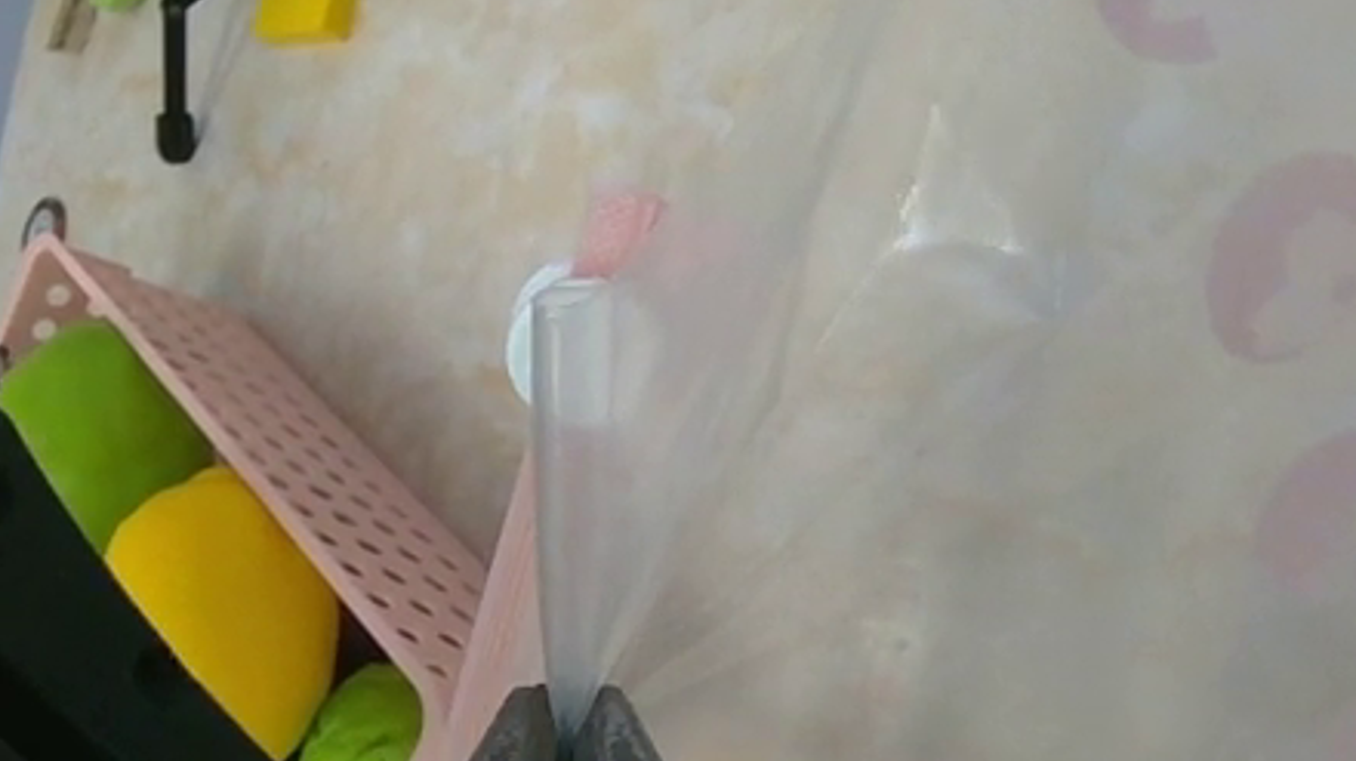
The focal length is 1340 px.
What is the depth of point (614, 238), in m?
0.39
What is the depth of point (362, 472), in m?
0.43
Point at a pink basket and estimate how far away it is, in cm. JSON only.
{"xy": [402, 571], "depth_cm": 37.2}
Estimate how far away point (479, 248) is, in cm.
44.5
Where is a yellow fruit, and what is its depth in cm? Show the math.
Position in the image: (220, 580)
Endpoints: (151, 501), (323, 702)
Size in the image = √((323 - 151)² + (702 - 501)²) = 265 px
Physical size ≈ 7.2 cm
Distance = focal length × physical size / size in the image = 1340 × 7.2 / 265 = 36.4 cm
